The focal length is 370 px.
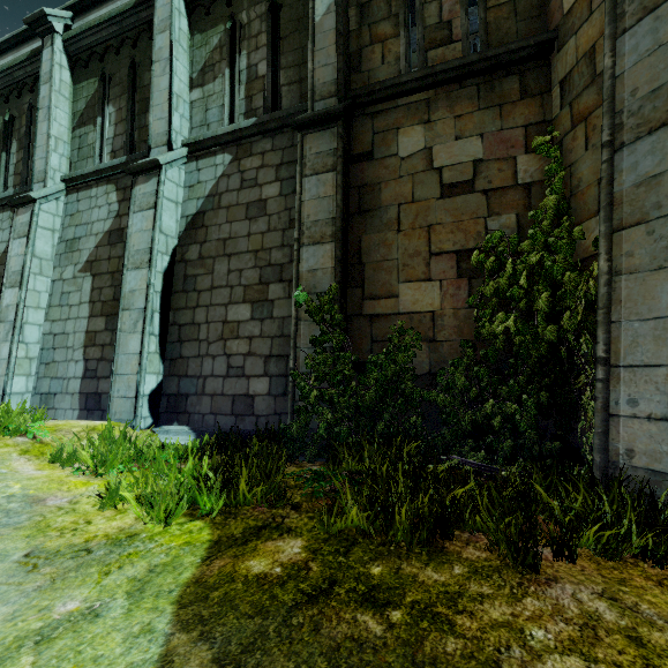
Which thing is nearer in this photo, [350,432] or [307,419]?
[350,432]

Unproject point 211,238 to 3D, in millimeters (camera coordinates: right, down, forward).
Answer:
(-2291, -1797, 7054)

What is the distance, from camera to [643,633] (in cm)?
157

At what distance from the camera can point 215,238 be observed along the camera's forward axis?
23.0 ft

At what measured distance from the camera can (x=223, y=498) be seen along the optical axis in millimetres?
2947

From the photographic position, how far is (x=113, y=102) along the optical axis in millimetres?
8869

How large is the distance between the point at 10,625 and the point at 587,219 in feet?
19.1

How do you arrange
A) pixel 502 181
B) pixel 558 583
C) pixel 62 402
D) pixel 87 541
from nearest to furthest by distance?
1. pixel 558 583
2. pixel 87 541
3. pixel 502 181
4. pixel 62 402

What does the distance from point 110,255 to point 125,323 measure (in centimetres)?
221

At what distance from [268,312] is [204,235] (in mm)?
2206

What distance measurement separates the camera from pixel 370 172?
19.7 feet

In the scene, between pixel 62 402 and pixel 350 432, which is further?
pixel 62 402

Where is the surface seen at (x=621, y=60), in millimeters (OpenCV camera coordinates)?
(2722, -2585, 3409)

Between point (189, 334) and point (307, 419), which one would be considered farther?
point (189, 334)

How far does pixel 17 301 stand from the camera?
812 centimetres

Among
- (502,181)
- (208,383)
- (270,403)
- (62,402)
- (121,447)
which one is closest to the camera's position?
(121,447)

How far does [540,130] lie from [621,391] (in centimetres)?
396

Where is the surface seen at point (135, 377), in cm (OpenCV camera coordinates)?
(-340, 76, 648)

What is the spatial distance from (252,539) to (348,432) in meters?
1.95

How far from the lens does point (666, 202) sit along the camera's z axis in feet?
9.42

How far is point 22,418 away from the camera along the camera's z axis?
5.13m

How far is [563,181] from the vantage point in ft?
15.5

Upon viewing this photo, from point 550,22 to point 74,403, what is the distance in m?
10.5
